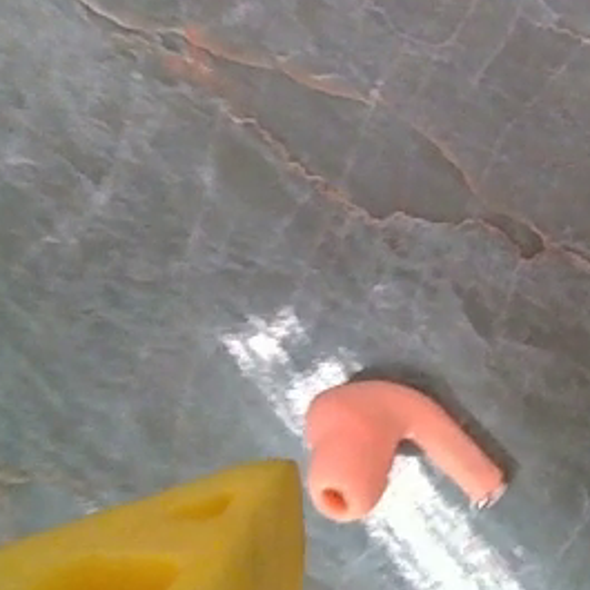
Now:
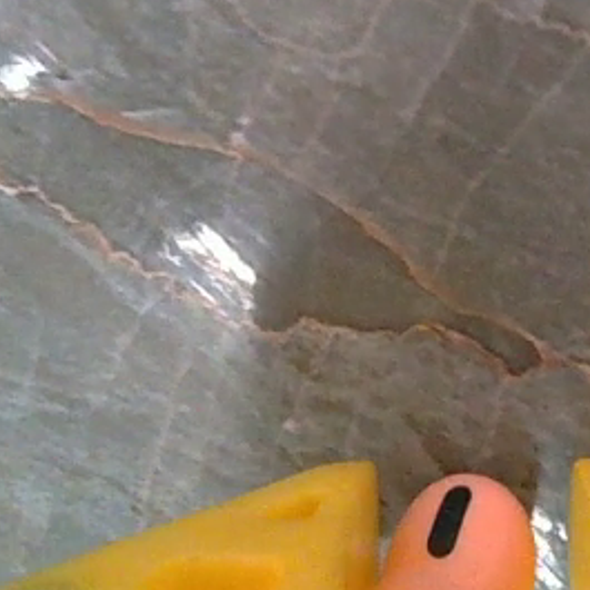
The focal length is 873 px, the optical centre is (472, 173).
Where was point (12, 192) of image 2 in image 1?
[239, 122]
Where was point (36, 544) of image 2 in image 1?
[202, 367]
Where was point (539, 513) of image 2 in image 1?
[538, 369]
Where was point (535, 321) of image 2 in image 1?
[541, 220]
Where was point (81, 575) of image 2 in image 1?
on the gripper
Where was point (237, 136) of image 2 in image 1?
[374, 92]
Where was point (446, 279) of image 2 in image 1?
[488, 188]
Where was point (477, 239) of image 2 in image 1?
[509, 162]
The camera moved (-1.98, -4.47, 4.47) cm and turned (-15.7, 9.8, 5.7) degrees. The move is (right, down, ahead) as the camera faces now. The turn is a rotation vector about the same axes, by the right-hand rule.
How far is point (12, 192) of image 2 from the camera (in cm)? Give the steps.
Same point in image 1: (239, 122)
Lens distortion: small
Without the rotation = (239, 122) rotated by (15.7, -9.8, -5.7) degrees = (34, -105)
Disparity in y = -105 - 192 = -297 px
Pixels from centre = -105 - 173 = -278 px
Depth = (focal length * move down - pixels from centre * move ahead) / disparity = (873 * (-4.47) - (-278) * 4.47) / (-297) = (-3902.31 - (-1242.66)) / (-297) = -2659.65 / (-297) = 9.0 cm
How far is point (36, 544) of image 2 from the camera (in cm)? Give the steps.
Same point in image 1: (202, 367)
Lens distortion: small
Without the rotation = (202, 367) rotated by (15.7, -9.8, -5.7) degrees = (47, 164)
Disparity in y = 164 - 544 = -380 px
Pixels from centre = 164 - 173 = -9 px
Depth = (focal length * move down - pixels from centre * move ahead) / disparity = (873 * (-4.47) - (-9) * 4.47) / (-380) = (-3902.31 - (-40.23)) / (-380) = -3862.08 / (-380) = 10.2 cm
